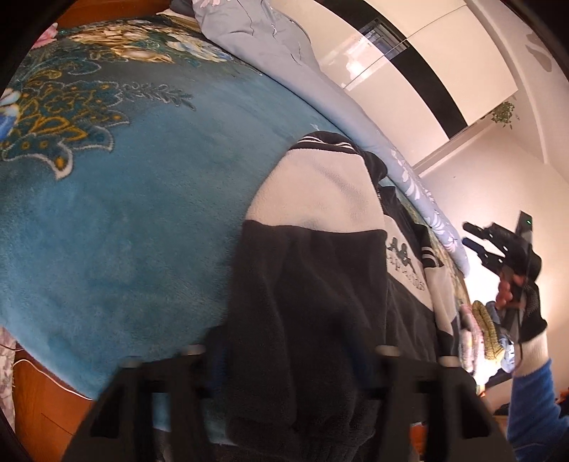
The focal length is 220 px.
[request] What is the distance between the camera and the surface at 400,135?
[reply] 62.3 inches or so.
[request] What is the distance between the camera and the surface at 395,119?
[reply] 58.5 inches or so.
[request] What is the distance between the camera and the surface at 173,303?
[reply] 4.0 inches or so.
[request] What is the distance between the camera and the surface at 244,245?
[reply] 5.2 inches or so.
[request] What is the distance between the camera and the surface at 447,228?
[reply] 33.2 inches or so.
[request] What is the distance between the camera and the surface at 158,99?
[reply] 6.4 inches or so.
